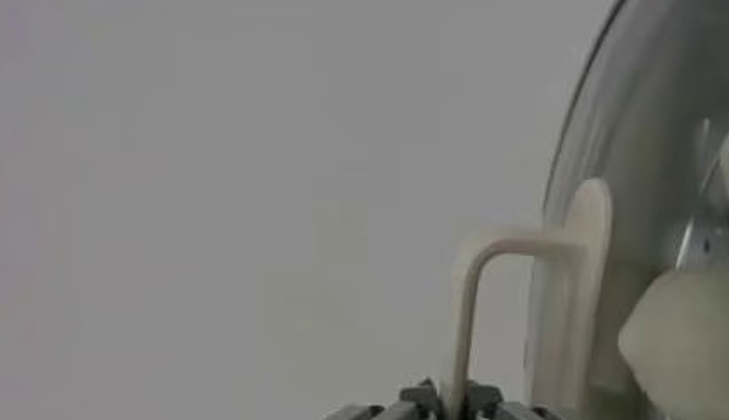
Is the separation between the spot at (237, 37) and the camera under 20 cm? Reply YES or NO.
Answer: NO
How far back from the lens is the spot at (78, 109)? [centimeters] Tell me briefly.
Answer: The z-distance from the camera to the spot at (78, 109) is 47.7 cm.
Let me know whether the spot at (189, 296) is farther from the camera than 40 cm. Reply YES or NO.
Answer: YES
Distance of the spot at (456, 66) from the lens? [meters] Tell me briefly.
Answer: The spot at (456, 66) is at a depth of 0.451 m.
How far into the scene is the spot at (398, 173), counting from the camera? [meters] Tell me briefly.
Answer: In this image, the depth of the spot at (398, 173) is roughly 0.469 m.
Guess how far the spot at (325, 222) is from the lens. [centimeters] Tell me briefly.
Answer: The z-distance from the camera to the spot at (325, 222) is 48.0 cm.
